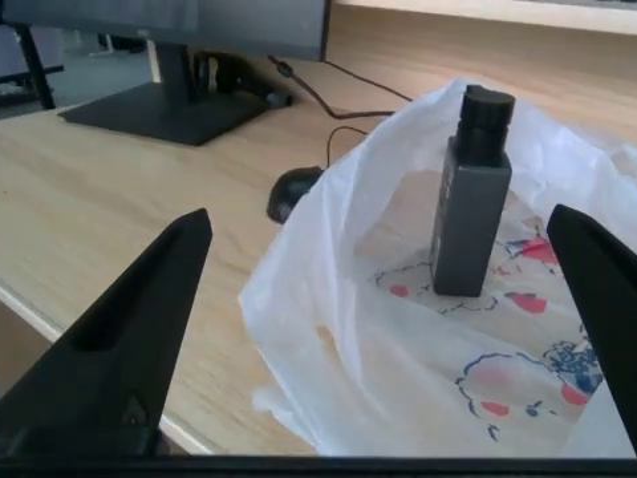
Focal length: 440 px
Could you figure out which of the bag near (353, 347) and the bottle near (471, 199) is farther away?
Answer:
The bottle sits farther back.
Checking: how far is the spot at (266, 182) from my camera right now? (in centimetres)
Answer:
I'd say 47.0 centimetres.
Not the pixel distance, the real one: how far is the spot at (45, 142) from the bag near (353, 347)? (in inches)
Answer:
20.8 inches
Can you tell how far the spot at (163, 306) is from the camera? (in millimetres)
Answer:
Somewhere near 95 millimetres.
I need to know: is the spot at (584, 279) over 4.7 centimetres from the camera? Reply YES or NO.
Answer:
YES
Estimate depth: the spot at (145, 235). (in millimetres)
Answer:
The depth is 381 millimetres.
